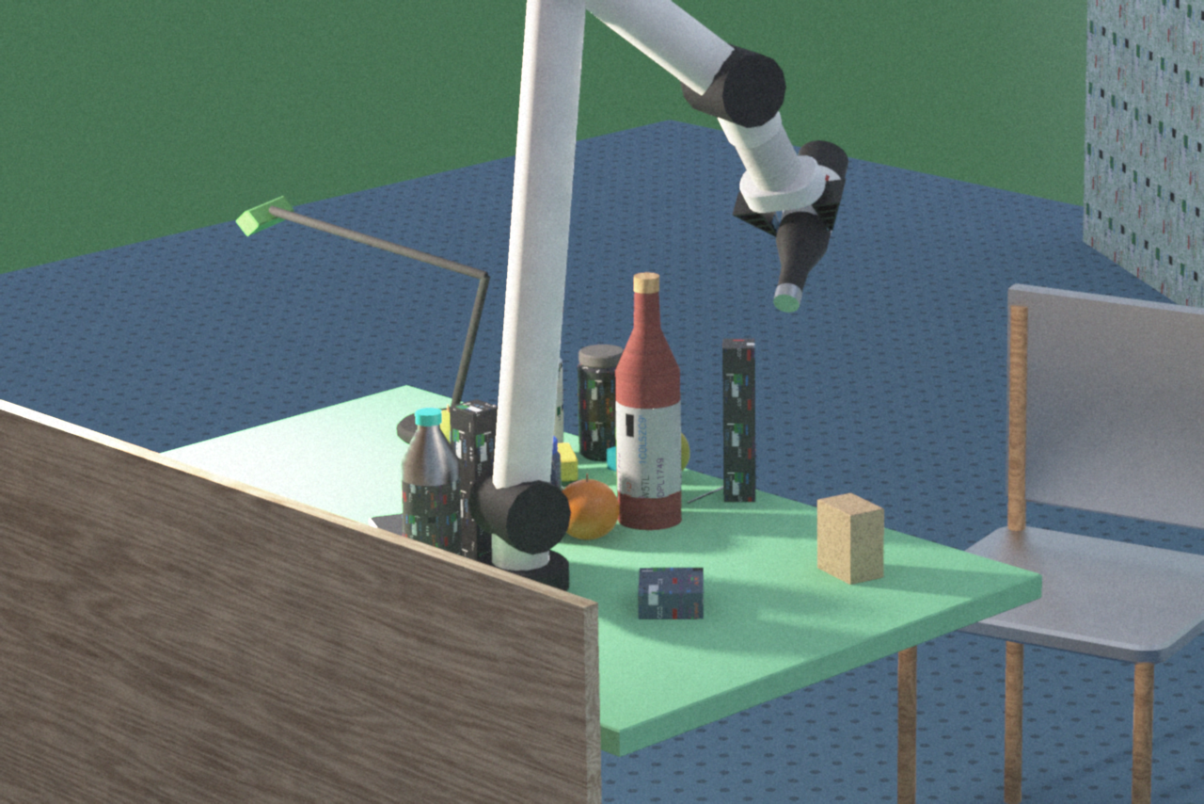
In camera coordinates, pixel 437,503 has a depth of 14.5 feet.
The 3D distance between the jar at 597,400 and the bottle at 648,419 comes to 0.9 feet.
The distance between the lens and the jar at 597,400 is 15.9 feet.
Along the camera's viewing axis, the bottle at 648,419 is 15.0 feet out.
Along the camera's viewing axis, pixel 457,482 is 14.5 feet out.
